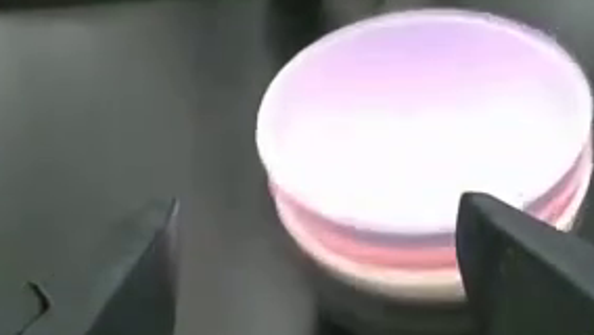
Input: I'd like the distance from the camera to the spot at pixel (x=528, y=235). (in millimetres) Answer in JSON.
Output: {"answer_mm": 91}
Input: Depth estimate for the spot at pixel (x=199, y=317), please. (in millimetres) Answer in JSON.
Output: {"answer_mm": 417}
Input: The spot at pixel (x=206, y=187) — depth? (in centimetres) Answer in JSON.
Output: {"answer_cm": 50.2}
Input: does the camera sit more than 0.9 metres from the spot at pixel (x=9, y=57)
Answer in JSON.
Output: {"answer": false}
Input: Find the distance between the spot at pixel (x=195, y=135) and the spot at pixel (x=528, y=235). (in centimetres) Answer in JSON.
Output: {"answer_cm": 47.2}
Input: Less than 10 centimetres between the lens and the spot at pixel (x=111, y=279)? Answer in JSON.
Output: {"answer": true}
